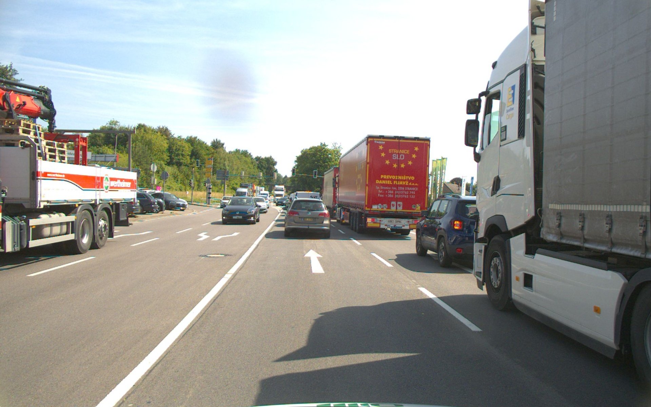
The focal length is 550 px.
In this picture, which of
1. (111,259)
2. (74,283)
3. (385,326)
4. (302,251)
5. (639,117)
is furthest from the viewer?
(302,251)

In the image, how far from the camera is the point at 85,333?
6080 millimetres

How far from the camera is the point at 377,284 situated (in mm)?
9709

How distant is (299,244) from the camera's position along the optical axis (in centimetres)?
1756

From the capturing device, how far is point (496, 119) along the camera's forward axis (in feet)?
28.1

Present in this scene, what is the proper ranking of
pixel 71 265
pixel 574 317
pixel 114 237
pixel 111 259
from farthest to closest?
pixel 114 237
pixel 111 259
pixel 71 265
pixel 574 317

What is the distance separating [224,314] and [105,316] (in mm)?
1509

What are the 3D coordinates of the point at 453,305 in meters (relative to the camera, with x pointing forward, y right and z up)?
(7.92, 1.77, -1.45)

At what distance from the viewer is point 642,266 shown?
5.15m

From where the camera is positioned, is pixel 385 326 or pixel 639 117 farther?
pixel 385 326

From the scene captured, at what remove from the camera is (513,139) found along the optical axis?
7432 millimetres

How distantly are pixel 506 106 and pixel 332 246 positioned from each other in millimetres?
10069

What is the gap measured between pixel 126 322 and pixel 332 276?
4.61m

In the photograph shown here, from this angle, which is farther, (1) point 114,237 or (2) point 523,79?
(1) point 114,237

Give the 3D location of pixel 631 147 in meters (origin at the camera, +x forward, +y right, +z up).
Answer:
(4.63, 2.54, 0.43)

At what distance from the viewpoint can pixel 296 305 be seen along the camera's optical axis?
7.72 meters

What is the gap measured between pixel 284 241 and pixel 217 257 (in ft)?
16.1

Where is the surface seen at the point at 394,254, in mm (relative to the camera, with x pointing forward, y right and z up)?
(14890, 1724, -1413)

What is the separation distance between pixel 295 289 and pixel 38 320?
3802mm

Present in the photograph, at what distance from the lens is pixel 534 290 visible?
6.59 meters

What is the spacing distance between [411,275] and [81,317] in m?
6.30

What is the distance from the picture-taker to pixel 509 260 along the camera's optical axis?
24.3ft

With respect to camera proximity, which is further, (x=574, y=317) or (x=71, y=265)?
(x=71, y=265)
